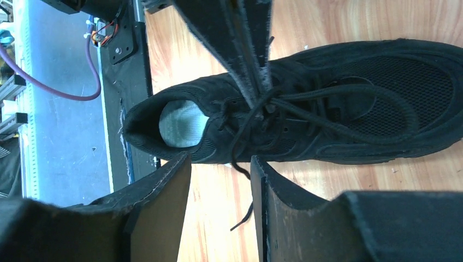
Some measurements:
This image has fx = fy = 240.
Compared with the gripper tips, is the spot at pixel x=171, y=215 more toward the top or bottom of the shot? Bottom
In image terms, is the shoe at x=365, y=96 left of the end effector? Nope
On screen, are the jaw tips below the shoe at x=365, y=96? Yep
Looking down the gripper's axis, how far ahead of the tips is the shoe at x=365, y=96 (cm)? 2.9
